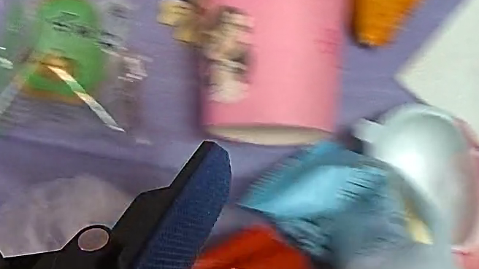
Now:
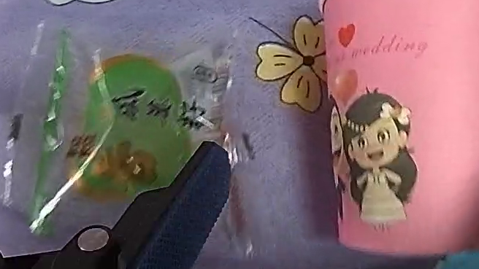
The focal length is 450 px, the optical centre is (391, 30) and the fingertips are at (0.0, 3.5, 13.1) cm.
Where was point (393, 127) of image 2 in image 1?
[242, 30]
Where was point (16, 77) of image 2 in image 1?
out of view
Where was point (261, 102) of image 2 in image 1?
[161, 37]
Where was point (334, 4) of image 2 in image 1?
out of view
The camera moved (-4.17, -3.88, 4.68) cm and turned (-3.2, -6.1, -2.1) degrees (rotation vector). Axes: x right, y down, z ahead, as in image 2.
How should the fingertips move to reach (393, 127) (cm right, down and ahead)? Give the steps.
In image 1: (242, 30)
Lens distortion: small
With the camera's turn undone = (242, 30) rotated by (3.2, 6.1, 2.1) degrees = (294, 1)
Disparity in y = 1 − 127 = -126 px
Pixels from centre = 1 − 30 = -29 px
Depth = (focal length × move down − pixels from centre × move ahead) ÷ disparity = (450 × (-3.88) − (-29) × 4.68) ÷ (-126) = (-1746 − (-135.72)) ÷ (-126) = -1610.28 ÷ (-126) = 12.8 cm
Right of the camera = (x − centre x) × depth ÷ focal length = (393 − 391) × 12.8 ÷ 450 = 0.1 cm
Down from the camera = (y − centre y) × depth ÷ focal length = (127 − 30) × 12.8 ÷ 450 = 2.8 cm
From the fingertips = (right, down, depth) − fingertips = (0.1, 2.8, 12.8) − (0.0, 3.5, 13.1) = (0.1, -0.7, -0.3) cm
Would the fingertips close on that exact spot? yes
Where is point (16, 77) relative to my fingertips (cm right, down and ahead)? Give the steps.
In image 1: out of view, so can't triangulate
Depth by eye ≈ 14.5 cm
Right of the camera ≈ -16.4 cm
Down from the camera ≈ 2.1 cm
From the fingertips = (right, down, depth) − fingertips = (-16.4, 2.1, 14.5) − (0.0, 3.5, 13.1) = (-16.4, -1.4, 1.4) cm
Would the fingertips close on that exact spot? no
